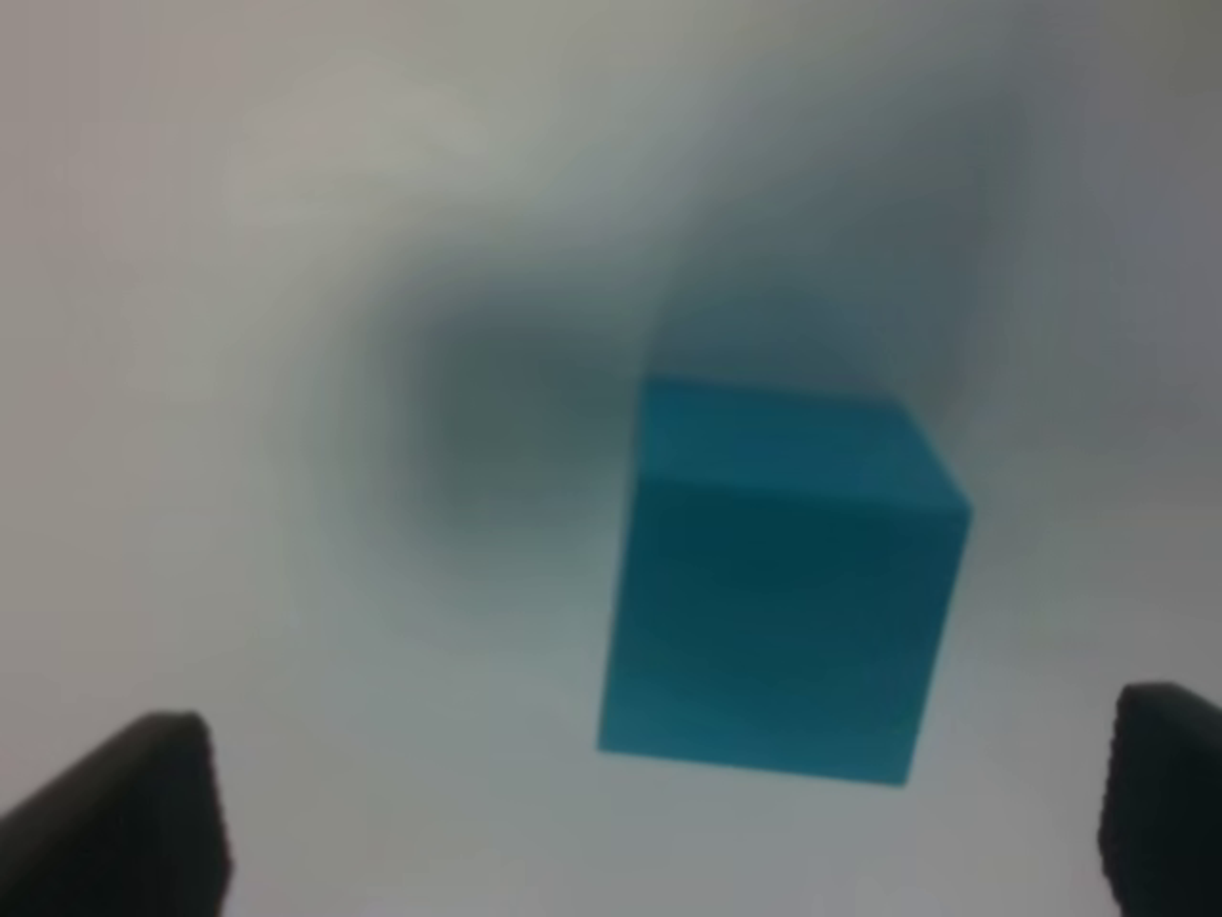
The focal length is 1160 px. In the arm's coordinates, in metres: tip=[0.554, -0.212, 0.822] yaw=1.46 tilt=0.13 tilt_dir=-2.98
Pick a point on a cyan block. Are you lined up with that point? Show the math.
Cyan block: pixel (799, 524)
Spot straight below the gripper: (632, 551)
Gap right in the picture ≈ 0.020 m
Gap up in the picture ≈ 0.016 m
Picture right, in the arm's axes = (cos(yaw), sin(yaw)) = (cos(1.46), sin(1.46)) = (0.111, 0.994)
Picture up, in the arm's axes = (-sin(yaw), cos(yaw)) = (-0.994, 0.111)
Move = gap right * picture right + gap up * picture up = 0.020 * (0.111, 0.994) + 0.016 * (-0.994, 0.111) = (-0.014, 0.022) m
Goal = tip + move = (0.554, -0.212) + (-0.014, 0.022) = (0.540, -0.190) m
Distance to move = sqrt((-0.014)^2 + 0.022^2) = 0.026 m
Lined up (within 0.02 m)? 0.026 >= 0.02, so no
